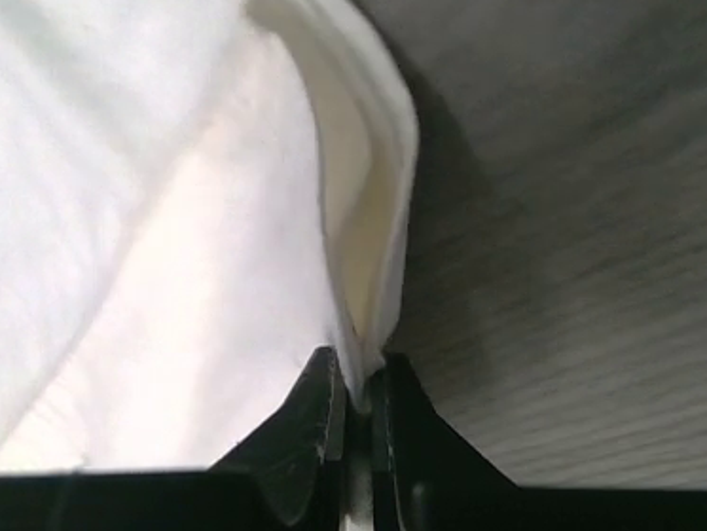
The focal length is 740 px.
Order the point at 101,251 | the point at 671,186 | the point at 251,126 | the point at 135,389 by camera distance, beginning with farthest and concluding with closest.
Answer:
the point at 135,389, the point at 101,251, the point at 251,126, the point at 671,186

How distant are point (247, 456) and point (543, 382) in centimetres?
9.4

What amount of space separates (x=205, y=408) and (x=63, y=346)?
0.07 meters

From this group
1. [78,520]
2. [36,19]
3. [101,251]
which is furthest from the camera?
[101,251]

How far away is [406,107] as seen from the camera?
6.06 inches

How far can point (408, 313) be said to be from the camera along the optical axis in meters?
0.18

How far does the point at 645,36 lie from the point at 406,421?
0.08 m

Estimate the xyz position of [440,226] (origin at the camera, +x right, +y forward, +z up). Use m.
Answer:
(0.019, 0.165, 0.009)

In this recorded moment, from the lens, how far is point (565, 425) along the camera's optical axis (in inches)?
6.54

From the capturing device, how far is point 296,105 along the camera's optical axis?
0.17 metres

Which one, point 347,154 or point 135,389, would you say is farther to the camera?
point 135,389

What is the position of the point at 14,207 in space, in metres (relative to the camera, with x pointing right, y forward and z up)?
(-0.120, 0.267, 0.020)

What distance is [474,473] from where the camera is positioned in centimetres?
8.5

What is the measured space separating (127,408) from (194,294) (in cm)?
7.5

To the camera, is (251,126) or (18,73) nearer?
(251,126)

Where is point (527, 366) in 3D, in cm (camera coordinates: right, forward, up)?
(3.9, 16.6, -2.3)

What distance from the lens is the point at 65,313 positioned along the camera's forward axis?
0.903 ft

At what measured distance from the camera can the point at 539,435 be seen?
6.74 inches

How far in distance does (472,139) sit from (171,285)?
12.1 centimetres

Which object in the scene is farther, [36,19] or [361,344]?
[36,19]

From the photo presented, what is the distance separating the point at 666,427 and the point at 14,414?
288 millimetres

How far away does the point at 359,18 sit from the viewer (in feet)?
0.50

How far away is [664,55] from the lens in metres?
0.12
